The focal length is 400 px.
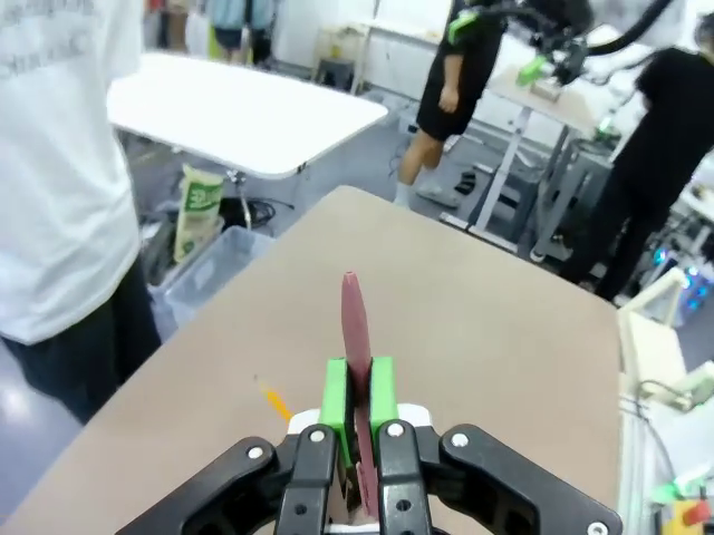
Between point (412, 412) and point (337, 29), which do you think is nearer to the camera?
point (412, 412)

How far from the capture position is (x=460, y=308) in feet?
1.934

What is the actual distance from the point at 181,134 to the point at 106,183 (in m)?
0.381

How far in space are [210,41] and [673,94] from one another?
2.590m

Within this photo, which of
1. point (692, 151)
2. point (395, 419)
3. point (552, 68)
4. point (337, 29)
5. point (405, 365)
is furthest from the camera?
point (337, 29)

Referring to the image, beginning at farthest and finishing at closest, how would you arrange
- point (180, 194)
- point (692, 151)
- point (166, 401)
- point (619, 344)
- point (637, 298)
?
1. point (180, 194)
2. point (692, 151)
3. point (637, 298)
4. point (619, 344)
5. point (166, 401)

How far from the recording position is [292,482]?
0.292ft

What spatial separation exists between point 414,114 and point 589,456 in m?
3.591

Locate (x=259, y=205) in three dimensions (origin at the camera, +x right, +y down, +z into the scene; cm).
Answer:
(-54.2, -37.4, 216.4)

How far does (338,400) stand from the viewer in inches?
4.84

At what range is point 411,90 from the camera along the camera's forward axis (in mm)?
3595

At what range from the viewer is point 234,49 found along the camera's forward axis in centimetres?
218.4

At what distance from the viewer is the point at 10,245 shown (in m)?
0.408

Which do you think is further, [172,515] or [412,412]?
[412,412]

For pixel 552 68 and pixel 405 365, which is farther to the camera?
pixel 405 365

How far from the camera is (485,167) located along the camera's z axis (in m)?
3.199

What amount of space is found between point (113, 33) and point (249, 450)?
628mm

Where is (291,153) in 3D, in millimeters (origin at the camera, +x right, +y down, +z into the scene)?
(-145, -264, 856)

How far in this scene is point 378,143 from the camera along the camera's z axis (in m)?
3.243

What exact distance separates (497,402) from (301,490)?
44.5 cm

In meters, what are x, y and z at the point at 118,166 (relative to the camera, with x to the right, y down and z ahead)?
(-0.387, -0.173, 0.561)

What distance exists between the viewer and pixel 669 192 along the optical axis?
1349mm

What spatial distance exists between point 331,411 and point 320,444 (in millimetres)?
16
